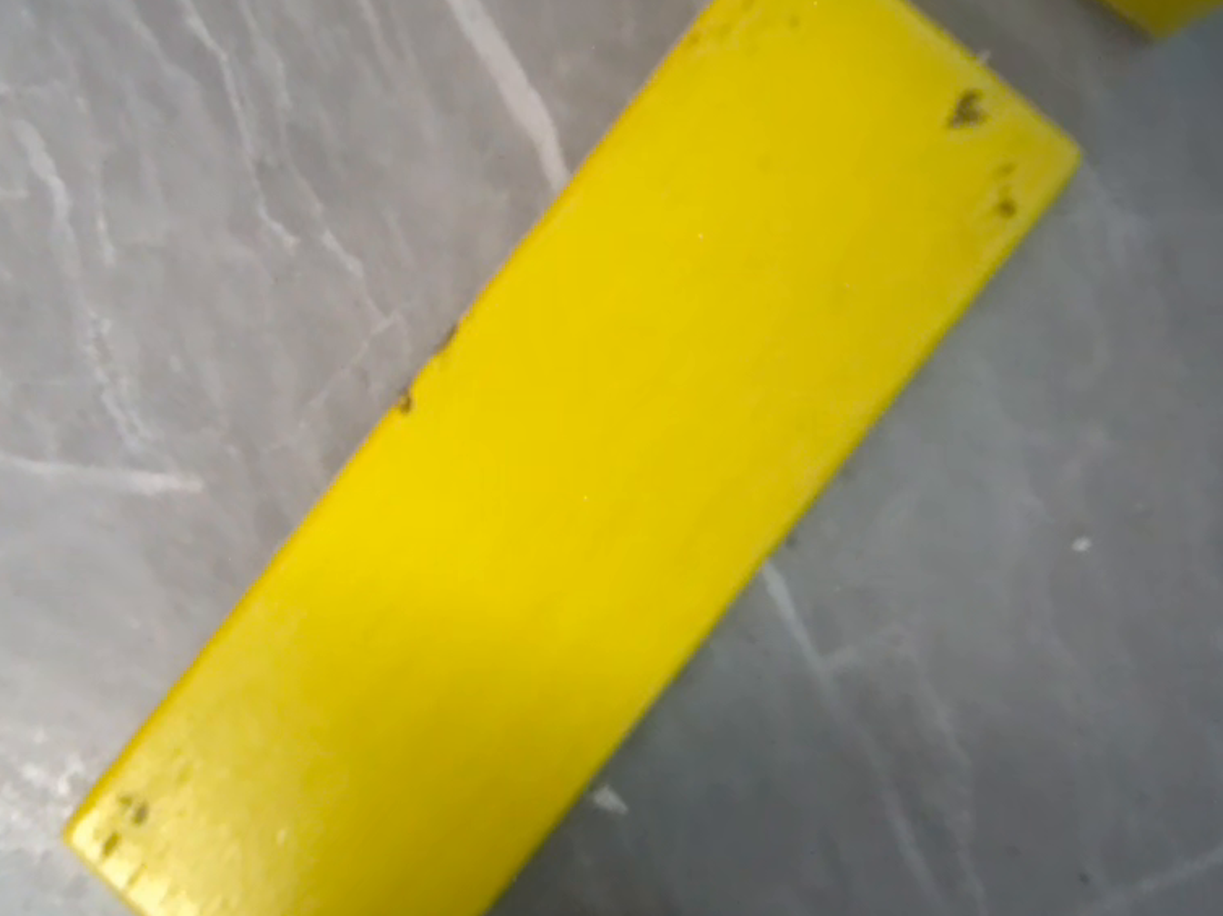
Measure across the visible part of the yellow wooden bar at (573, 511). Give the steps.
Actual size ≈ 2.9 cm
Opposite edges: (413, 385), (714, 623)
Size in the image = √((714 - 413)² + (623 - 385)²) = 384 px
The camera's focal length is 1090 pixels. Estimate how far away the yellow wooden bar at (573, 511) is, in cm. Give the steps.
Distance = focal length · actual size / size in the image = 1090 · 2.9 / 384 = 8.2 cm
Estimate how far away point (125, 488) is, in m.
0.10
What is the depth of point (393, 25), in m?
0.10
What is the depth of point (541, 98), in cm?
10.3
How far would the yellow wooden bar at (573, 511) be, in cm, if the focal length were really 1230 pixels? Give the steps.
Distance = focal length · actual size / size in the image = 1230 · 2.9 / 384 = 9.3 cm
